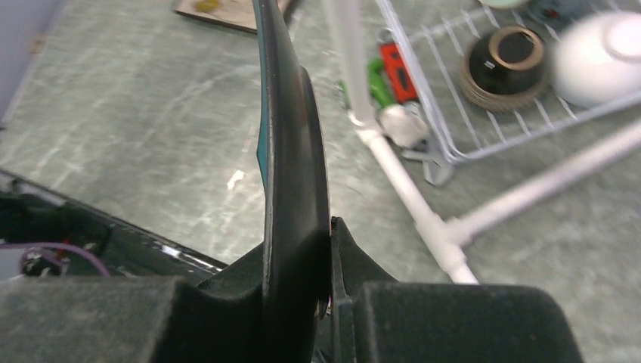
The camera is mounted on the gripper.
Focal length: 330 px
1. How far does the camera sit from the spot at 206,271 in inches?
19.2 inches
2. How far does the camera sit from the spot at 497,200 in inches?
16.0 inches
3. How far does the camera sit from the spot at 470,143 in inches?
17.7 inches
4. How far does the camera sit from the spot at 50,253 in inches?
20.9 inches
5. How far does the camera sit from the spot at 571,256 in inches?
15.8 inches
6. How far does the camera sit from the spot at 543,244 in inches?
16.1 inches
